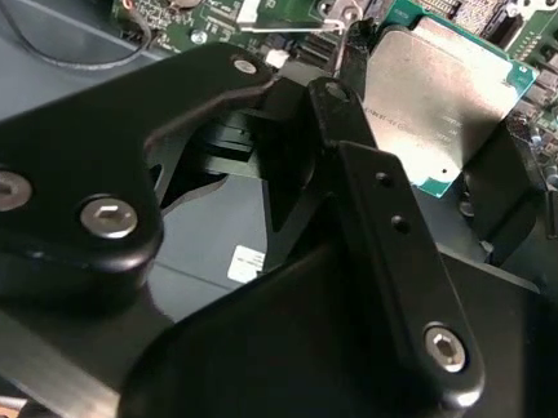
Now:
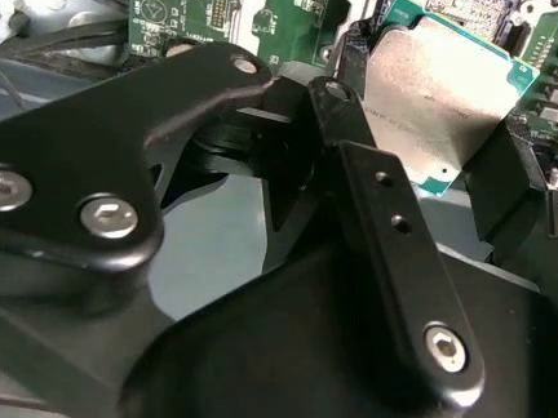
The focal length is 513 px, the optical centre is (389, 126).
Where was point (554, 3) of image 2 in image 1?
[549, 2]
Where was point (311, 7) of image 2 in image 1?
out of view
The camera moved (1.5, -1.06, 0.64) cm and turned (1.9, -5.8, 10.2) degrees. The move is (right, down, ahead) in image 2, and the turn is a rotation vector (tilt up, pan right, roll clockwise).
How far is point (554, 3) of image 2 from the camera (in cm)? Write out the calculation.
Same point in image 1: (549, 2)
Lens distortion: small
Without the rotation = (549, 2) rotated by (-1.9, 5.8, -10.2) degrees = (582, -16)
Disparity in x = 582 - 554 = 28 px
Pixels from centre = 582 - 389 = 193 px
Depth = (focal length · move right - pixels from centre · move ahead) / disparity = (513 · 1.5 - 193 · 0.64) / 28 = (769.5 - 123.52) / 28 = 645.98 / 28 = 23.1 cm
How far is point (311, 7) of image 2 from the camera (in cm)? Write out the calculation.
Same point in image 1: out of view, so can't triangulate
Depth by eye ≈ 23.9 cm
